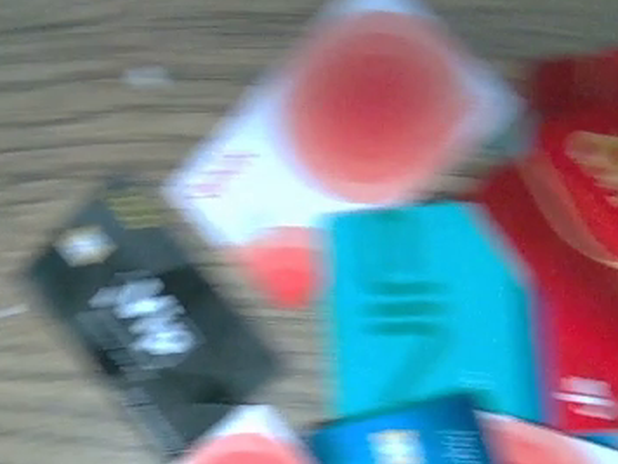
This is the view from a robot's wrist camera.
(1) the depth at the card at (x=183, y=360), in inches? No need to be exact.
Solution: 9 inches.
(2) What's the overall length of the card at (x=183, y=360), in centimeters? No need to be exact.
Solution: 8 centimeters.
